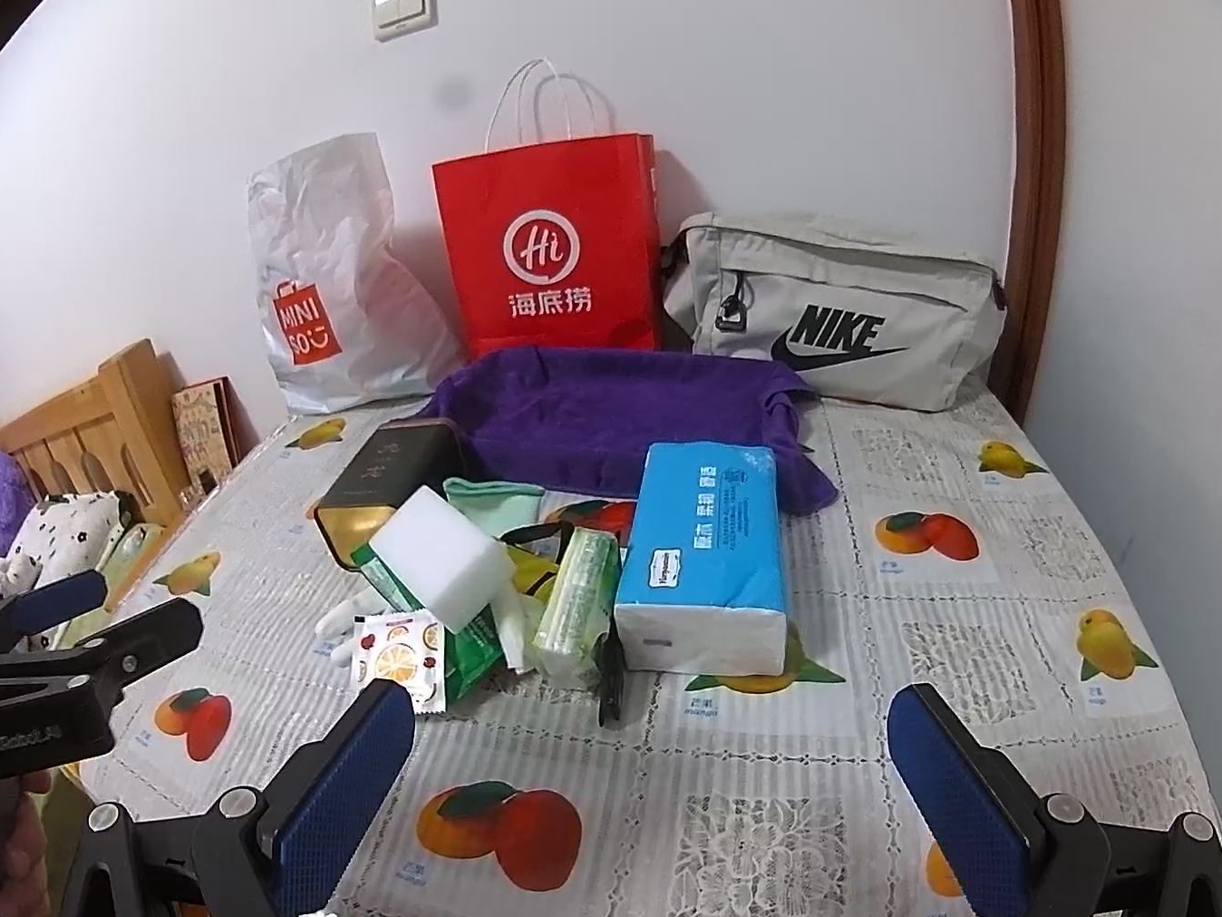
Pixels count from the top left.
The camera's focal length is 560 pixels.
Question: To slide the white sponge block at <441, 556> toward the blue tissue pack, which way do I push it, left or right, from the camera's view?
Answer: right

Question: If the white sponge block at <441, 556> tows the blue tissue pack behind it, which way is the pair heading in the image, left or right?
Answer: left

